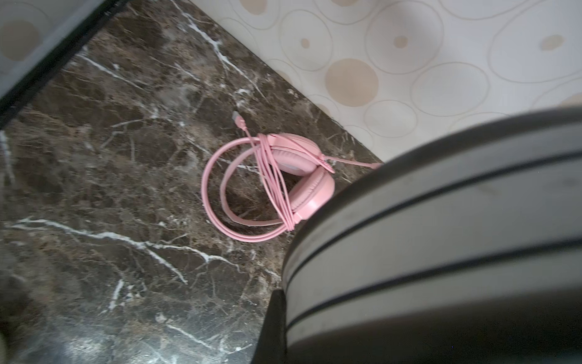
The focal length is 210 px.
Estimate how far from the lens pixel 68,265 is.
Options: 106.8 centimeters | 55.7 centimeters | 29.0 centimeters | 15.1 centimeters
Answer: 29.0 centimeters
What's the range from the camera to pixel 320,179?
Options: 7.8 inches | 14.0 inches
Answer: 14.0 inches
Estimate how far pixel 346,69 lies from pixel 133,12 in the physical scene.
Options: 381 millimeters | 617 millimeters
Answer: 381 millimeters
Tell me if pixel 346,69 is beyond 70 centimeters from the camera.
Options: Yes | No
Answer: No
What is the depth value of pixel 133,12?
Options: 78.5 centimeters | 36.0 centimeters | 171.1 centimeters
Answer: 36.0 centimeters
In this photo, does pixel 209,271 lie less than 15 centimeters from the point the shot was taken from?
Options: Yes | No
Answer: No
